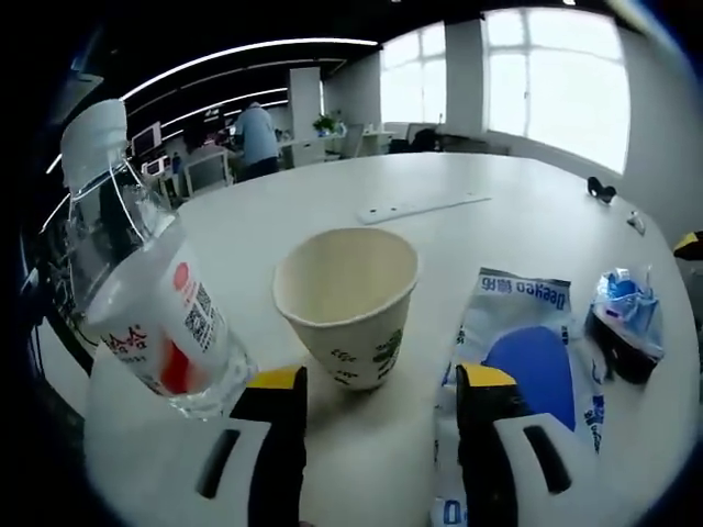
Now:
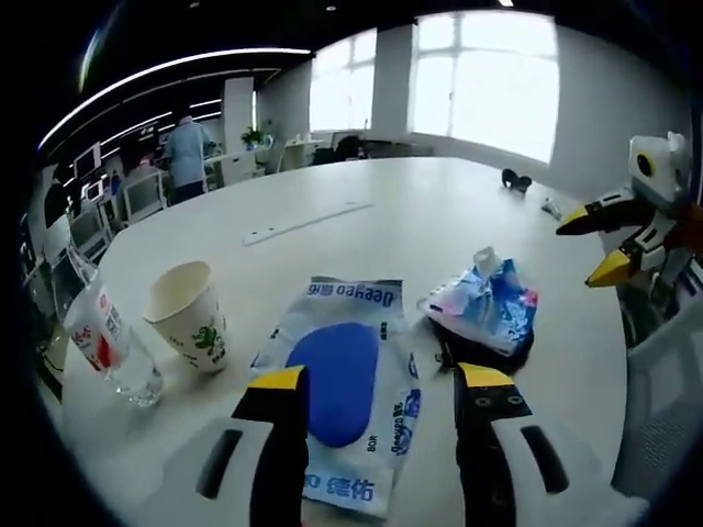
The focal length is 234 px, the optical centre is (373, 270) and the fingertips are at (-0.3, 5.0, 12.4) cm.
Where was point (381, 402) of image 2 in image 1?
[578, 409]
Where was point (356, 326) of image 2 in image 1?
[543, 330]
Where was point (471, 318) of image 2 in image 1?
[637, 326]
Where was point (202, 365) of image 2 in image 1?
[359, 382]
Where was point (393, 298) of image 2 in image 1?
[565, 300]
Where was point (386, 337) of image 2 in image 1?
[567, 342]
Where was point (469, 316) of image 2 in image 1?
[632, 324]
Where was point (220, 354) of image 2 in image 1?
[390, 366]
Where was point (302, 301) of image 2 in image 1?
[480, 297]
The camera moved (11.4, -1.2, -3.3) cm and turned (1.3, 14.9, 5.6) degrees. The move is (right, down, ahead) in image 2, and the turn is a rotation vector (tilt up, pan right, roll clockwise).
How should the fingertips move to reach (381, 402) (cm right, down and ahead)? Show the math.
Same point in image 1: (578, 409)
Lens distortion: too large to triangulate
Depth by eye ≈ 15.4 cm
Right of the camera ≈ 0.6 cm
Down from the camera ≈ 9.8 cm
From the fingertips = (right, down, depth) - fingertips = (0.6, 9.8, 15.4) - (-0.3, 5.0, 12.4) = (0.9, 4.8, 3.0) cm
Between the fingers? no
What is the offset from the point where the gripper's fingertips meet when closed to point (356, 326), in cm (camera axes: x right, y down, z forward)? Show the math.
Same point in image 1: (543, 330)
Lens distortion: too large to triangulate
Depth by eye ≈ 20.7 cm
Right of the camera = (x - centre x) × depth / focal length = (356 - 373) × 20.7 / 234 = -1.5 cm
Down from the camera = (y - centre y) × depth / focal length = (326 - 270) × 20.7 / 234 = 5.0 cm
From the fingertips = (right, down, depth) - fingertips = (-1.5, 5.0, 20.7) - (-0.3, 5.0, 12.4) = (-1.2, 0.0, 8.3) cm
Between the fingers? no
